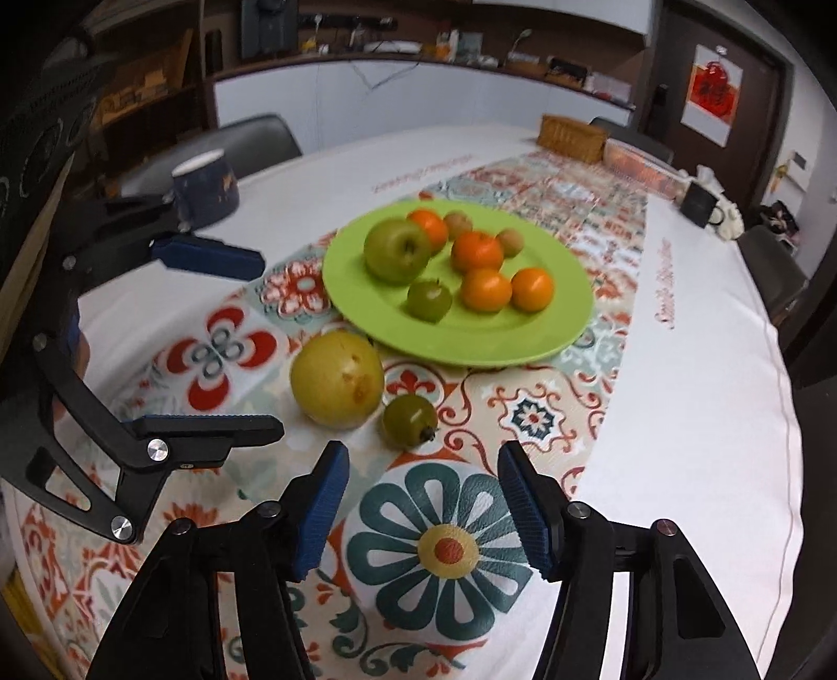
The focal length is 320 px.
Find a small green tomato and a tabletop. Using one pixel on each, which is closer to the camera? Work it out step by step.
Small green tomato: pixel (409, 420), depth ≈ 15.2 cm
Tabletop: pixel (696, 324), depth ≈ 25.9 cm
Compare the depths: 15.2 < 25.9
Closer: small green tomato
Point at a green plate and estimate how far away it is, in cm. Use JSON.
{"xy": [570, 314], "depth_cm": 21.5}
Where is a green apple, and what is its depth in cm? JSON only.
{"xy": [396, 250], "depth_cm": 21.2}
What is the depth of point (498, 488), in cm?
15.4
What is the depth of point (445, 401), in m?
0.186
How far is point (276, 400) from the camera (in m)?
0.179
